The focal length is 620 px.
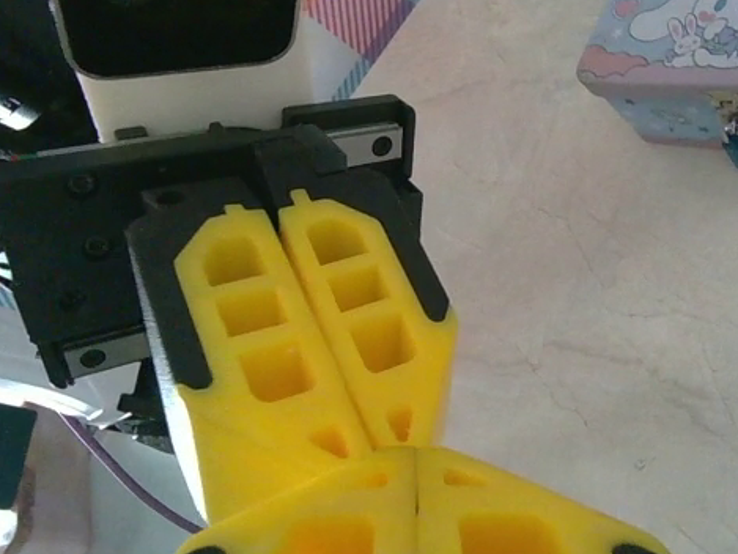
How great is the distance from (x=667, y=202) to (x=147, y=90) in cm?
31.6

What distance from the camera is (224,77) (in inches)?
5.45

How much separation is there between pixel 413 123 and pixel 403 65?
505 millimetres

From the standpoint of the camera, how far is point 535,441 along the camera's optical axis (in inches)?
14.54

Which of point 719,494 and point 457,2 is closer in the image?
point 719,494

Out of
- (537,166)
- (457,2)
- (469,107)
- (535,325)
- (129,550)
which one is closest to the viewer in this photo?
(535,325)

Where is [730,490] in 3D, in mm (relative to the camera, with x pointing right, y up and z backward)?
(169, -100, -282)

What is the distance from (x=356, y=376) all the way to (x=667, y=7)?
1.008 feet

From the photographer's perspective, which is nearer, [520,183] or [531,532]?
[531,532]

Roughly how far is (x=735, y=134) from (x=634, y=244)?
0.086 m

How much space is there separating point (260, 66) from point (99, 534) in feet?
2.568

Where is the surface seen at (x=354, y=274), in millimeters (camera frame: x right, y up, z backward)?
(-2, 1, -115)

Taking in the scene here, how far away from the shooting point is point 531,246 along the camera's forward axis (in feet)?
1.391

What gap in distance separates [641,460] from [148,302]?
11.53 inches

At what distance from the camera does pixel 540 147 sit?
0.450 meters

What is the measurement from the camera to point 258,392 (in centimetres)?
10.3

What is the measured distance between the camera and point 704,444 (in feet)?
0.977

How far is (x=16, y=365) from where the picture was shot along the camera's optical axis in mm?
425

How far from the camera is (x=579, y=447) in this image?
1.138 feet

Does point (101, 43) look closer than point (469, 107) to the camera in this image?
Yes

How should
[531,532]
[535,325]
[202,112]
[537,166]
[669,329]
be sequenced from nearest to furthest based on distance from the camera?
[531,532]
[202,112]
[669,329]
[535,325]
[537,166]

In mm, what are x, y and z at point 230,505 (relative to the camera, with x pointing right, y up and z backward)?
(-21, -36, -100)

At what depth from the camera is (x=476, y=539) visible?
0.073 metres
